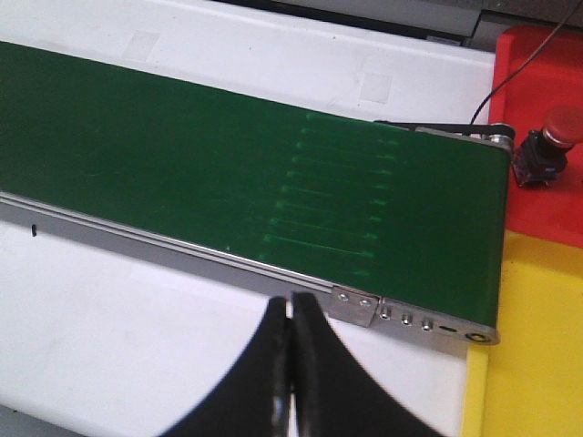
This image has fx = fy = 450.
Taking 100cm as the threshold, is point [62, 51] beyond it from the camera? no
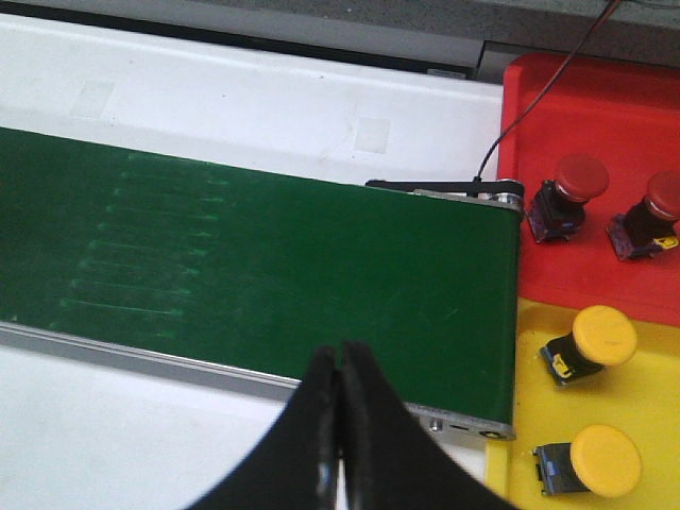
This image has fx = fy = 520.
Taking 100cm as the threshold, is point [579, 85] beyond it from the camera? no
